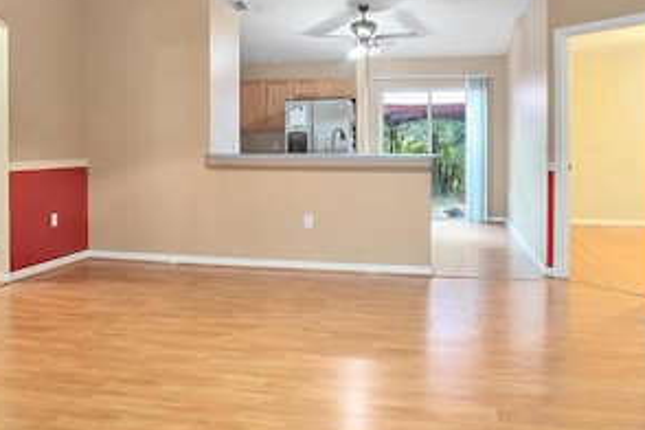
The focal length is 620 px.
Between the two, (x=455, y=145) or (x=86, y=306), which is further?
(x=455, y=145)

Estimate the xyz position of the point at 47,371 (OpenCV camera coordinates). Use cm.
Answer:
(-137, 76, 309)

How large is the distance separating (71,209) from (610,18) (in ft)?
15.6

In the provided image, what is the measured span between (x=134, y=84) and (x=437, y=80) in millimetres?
5391

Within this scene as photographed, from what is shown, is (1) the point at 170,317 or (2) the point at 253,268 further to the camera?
(2) the point at 253,268

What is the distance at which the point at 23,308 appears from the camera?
4208mm

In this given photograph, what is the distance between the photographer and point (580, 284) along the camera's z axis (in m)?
5.18

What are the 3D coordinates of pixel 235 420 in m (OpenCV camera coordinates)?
(-0.36, 0.82, 2.61)

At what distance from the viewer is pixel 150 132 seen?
5561mm

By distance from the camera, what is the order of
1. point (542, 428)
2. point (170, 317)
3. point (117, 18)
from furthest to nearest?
point (117, 18) → point (170, 317) → point (542, 428)

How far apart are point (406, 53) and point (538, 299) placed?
5.57 m

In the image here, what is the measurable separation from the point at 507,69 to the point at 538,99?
3.40m

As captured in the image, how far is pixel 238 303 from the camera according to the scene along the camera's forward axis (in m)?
4.38

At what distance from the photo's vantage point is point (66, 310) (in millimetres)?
4162

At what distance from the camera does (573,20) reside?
4906mm

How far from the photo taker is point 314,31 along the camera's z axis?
27.0 feet

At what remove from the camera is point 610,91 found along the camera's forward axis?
849cm

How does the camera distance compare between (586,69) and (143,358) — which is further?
(586,69)

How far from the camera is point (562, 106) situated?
5.15 m

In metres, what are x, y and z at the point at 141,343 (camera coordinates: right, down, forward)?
(-1.02, 0.70, 3.53)

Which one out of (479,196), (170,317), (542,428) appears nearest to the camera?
(542,428)

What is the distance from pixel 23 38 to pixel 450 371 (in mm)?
4153

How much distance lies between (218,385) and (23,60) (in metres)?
3.43
